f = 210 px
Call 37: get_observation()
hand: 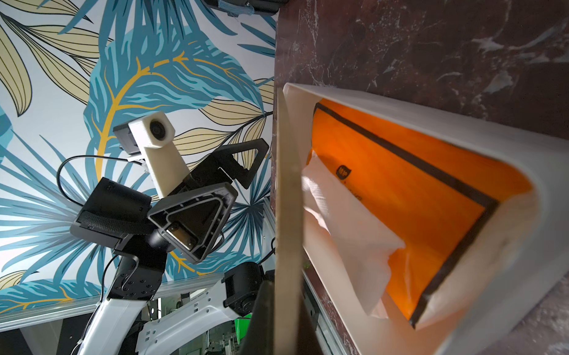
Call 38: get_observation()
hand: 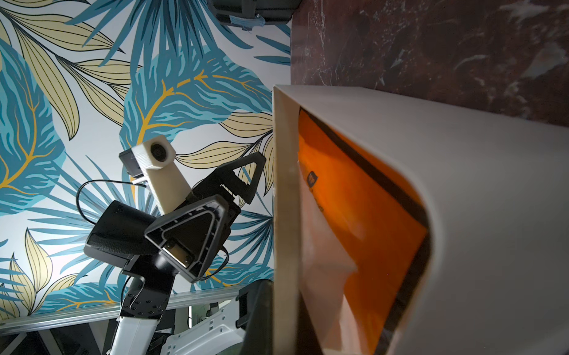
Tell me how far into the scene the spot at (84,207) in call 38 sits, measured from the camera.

The spot at (84,207) in call 38 lies at roughly 0.585m from the camera.

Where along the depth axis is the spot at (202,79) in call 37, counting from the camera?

Measured from the camera, the spot at (202,79) in call 37 is 0.548m away.

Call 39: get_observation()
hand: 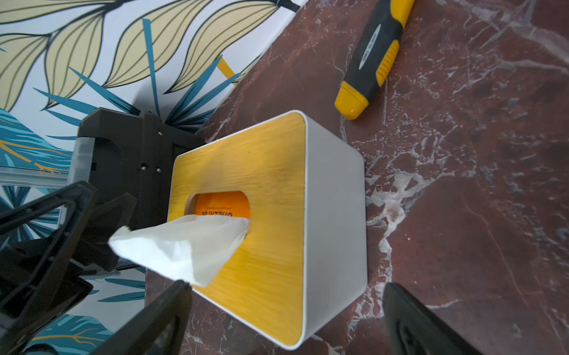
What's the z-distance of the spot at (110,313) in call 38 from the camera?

The distance between the camera and the spot at (110,313) in call 38 comes out to 0.701m.

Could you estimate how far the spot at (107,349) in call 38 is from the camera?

Relative to the camera, the spot at (107,349) in call 38 sits at a depth of 0.428m.

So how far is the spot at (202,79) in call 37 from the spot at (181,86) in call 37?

The actual distance between the spot at (202,79) in call 37 and the spot at (181,86) in call 37 is close to 0.055m.

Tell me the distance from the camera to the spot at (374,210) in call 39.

The spot at (374,210) in call 39 appears at a camera distance of 0.182m.

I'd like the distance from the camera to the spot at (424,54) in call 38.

The distance between the lens and the spot at (424,54) in call 38 is 0.144m.

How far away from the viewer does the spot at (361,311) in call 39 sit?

The camera is separated from the spot at (361,311) in call 39 by 0.178m.

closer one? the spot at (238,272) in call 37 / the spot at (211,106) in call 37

Looking at the spot at (238,272) in call 37 and the spot at (211,106) in call 37, the camera sits closer to the spot at (238,272) in call 37.

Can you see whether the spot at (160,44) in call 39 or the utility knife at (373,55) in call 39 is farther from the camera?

Comparing how far the spot at (160,44) in call 39 and the utility knife at (373,55) in call 39 are from the camera, the farther is the spot at (160,44) in call 39.

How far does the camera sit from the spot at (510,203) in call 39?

Measured from the camera, the spot at (510,203) in call 39 is 0.128m away.

